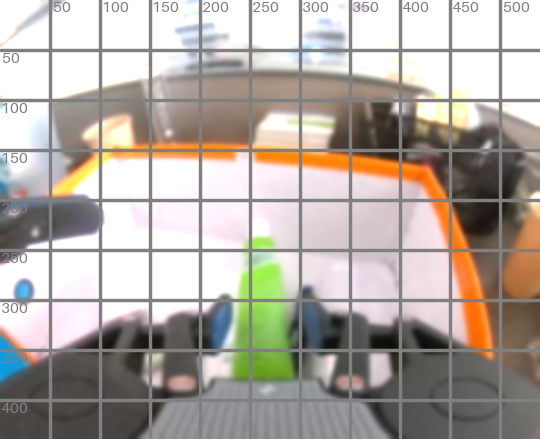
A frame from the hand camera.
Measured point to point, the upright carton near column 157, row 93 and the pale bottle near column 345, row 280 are 31.3 centimeters apart.
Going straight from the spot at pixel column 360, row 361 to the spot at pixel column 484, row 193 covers 29.0 centimeters.
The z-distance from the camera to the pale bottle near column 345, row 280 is 22.6 centimeters.
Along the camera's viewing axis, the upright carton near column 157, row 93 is 32.3 centimeters out.
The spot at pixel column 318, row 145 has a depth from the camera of 32.9 centimeters.
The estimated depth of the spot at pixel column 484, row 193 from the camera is 24.8 centimeters.
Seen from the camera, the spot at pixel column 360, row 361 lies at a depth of 6.3 centimeters.
